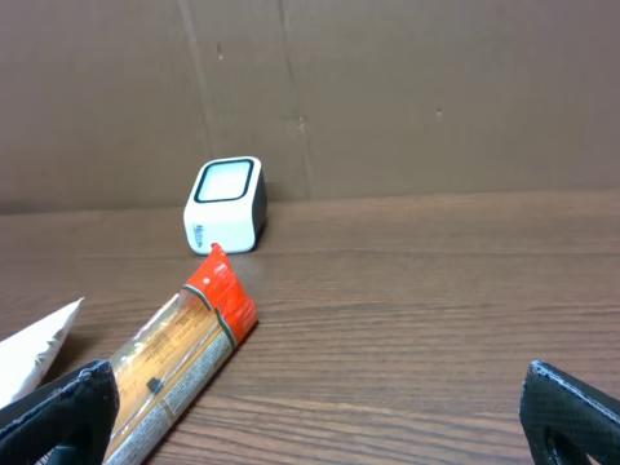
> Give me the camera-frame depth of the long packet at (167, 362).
Approx. 297 millimeters.
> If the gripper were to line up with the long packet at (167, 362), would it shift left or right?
Left.
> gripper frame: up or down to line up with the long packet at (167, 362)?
Down.
